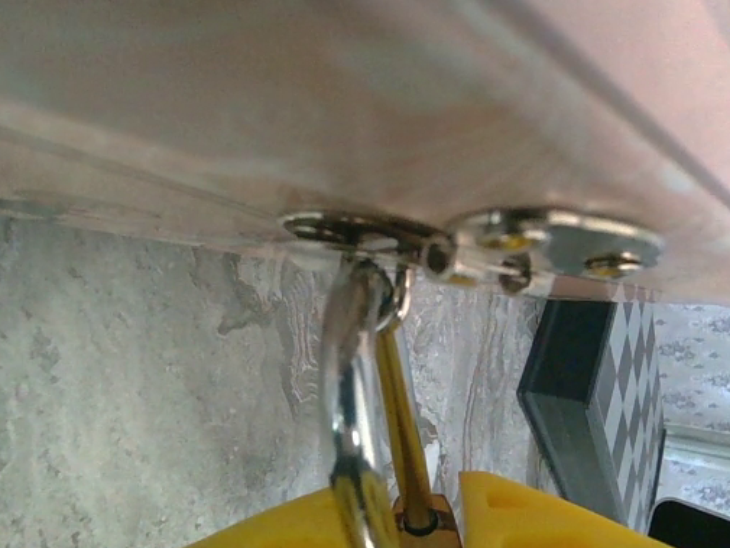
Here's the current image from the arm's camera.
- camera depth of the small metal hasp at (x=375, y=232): 6.5 centimeters
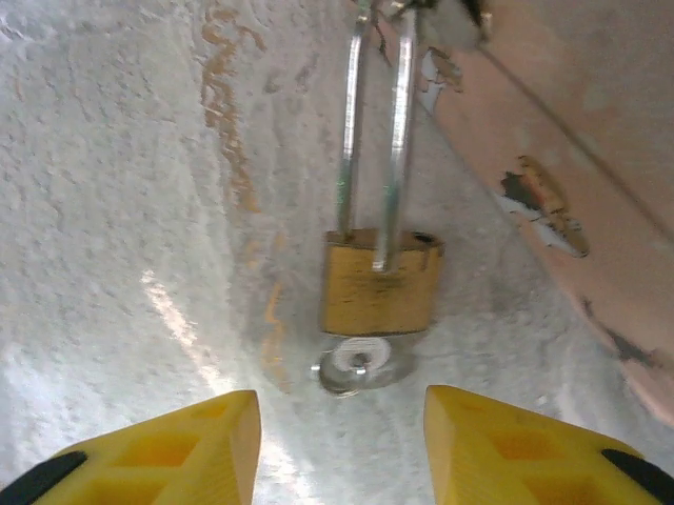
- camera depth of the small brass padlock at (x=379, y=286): 9.9 centimeters
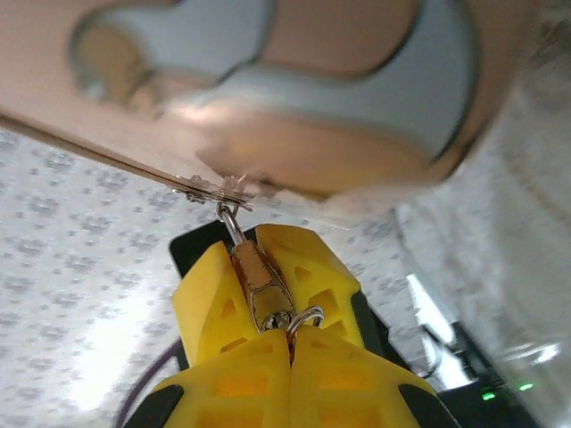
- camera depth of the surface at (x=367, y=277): 63.1 centimeters
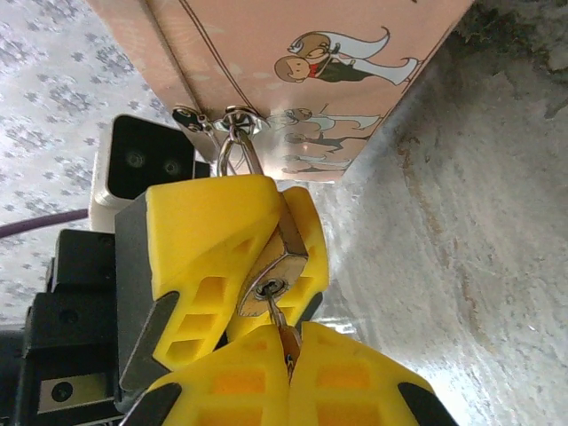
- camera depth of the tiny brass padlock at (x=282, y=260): 9.1 centimeters
